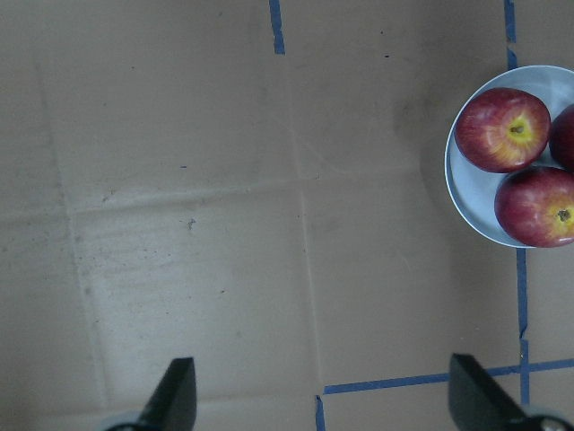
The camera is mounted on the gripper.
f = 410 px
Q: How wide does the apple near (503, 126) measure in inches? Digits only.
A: 3.1
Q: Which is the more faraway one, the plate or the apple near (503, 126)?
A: plate
